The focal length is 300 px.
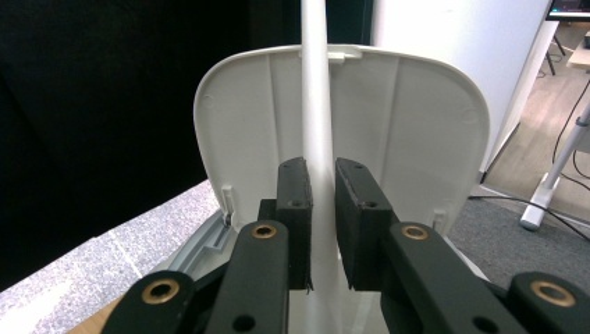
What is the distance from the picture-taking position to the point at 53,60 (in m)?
0.863

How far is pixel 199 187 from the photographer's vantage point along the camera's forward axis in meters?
1.728

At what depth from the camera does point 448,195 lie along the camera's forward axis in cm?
17.8

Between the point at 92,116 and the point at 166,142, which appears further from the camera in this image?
the point at 166,142

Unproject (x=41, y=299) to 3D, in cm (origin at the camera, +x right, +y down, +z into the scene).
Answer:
(-99.9, 52.2, 118.6)

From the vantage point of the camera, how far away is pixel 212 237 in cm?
21.5

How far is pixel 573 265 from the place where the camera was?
1.165 m

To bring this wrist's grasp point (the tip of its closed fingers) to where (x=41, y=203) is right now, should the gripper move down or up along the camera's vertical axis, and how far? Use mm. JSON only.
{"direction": "down", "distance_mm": 111}

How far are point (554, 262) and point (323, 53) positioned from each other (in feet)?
4.957

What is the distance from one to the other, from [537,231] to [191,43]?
1636 mm

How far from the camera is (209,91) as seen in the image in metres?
0.175

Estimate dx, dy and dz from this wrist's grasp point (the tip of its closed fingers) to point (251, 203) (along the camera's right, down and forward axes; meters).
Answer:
(-0.040, 0.018, 0.106)

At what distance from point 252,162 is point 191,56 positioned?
42.47 inches

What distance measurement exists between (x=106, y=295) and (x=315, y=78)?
4.646 feet

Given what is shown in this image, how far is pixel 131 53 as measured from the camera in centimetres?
98.8

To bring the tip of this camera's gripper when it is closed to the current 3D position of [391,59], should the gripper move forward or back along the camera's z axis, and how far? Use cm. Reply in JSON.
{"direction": "forward", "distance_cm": 3.4}

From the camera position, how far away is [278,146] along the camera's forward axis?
189mm

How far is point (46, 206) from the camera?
1.005 metres

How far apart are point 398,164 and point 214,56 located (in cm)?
116.9

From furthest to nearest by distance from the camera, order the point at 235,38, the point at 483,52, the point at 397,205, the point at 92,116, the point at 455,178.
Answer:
the point at 483,52 > the point at 235,38 > the point at 92,116 > the point at 397,205 > the point at 455,178

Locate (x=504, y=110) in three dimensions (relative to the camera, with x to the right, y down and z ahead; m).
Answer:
(0.974, -0.264, 1.385)

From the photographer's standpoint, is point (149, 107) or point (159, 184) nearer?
point (149, 107)

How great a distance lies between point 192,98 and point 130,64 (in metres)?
0.255

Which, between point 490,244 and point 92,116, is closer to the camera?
point 92,116

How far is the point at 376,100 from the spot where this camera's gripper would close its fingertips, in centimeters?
7.3

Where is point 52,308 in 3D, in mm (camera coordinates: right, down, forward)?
(-931, 541, 1155)

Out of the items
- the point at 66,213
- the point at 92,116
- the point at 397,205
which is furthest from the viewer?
the point at 66,213
